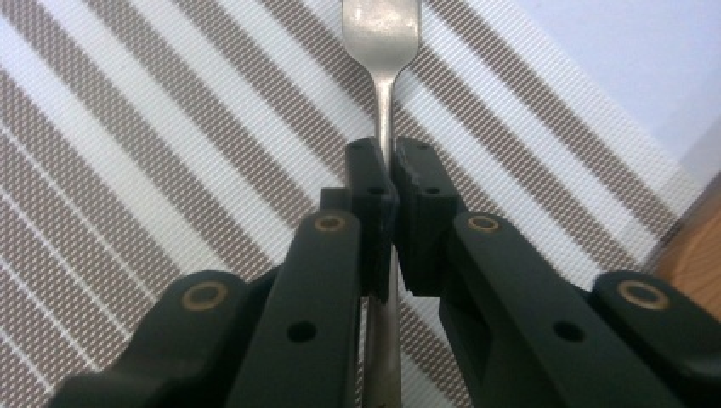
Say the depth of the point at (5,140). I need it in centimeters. 11.2 centimeters
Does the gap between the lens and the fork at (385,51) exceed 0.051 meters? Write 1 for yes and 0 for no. 1
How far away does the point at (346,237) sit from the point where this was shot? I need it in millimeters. 73 millimeters
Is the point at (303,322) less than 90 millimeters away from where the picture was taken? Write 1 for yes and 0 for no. 1
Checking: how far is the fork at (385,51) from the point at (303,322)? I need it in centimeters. 8.4 centimeters
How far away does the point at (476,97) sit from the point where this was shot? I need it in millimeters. 126 millimeters
